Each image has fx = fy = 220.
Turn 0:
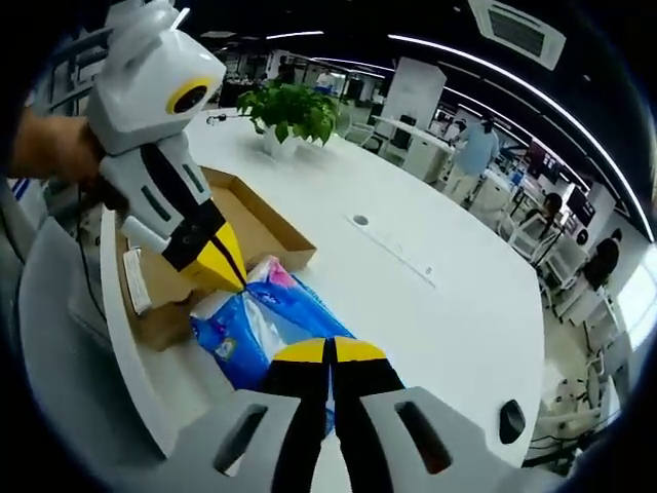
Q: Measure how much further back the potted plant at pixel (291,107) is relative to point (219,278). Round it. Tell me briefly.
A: by 46 cm
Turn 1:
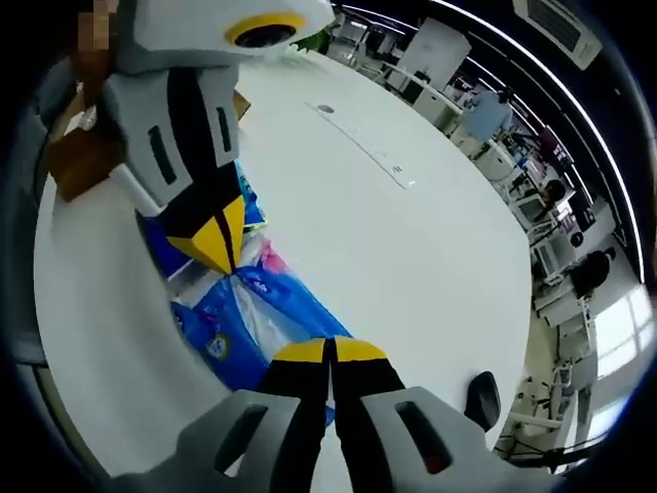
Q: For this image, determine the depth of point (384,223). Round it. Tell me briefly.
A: Around 28 cm.
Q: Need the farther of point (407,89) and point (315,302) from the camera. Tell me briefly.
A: The more distant is point (407,89).
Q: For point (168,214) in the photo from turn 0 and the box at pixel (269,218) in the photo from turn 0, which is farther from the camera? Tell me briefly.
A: the box at pixel (269,218) in the photo from turn 0
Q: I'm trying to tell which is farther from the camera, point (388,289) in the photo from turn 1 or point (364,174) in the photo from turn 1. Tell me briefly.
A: My answer is point (364,174) in the photo from turn 1.
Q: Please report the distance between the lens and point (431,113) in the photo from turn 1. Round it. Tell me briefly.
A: Roughly 232 cm.
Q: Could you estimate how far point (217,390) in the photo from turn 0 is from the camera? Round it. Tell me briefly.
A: Its depth is about 20 cm.
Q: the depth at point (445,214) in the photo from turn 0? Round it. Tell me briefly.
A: It's roughly 73 cm from the lens.
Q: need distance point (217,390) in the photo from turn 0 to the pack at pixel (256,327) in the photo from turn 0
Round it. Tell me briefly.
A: Around 18 cm, point to point.
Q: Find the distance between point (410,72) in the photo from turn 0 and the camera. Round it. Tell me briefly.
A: Approximately 395 cm.
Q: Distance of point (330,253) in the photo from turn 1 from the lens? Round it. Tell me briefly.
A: Estimated at 23 cm.
